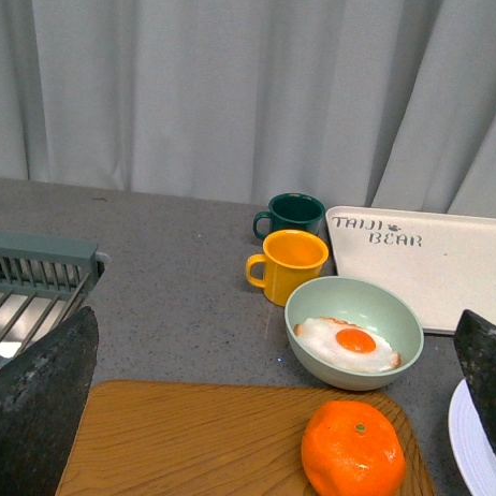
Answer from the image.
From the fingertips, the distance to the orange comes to 24.2 centimetres.
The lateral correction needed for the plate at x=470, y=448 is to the right.
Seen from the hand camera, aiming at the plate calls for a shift down.
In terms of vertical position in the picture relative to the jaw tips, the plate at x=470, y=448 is further down.
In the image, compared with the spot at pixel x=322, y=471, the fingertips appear higher.
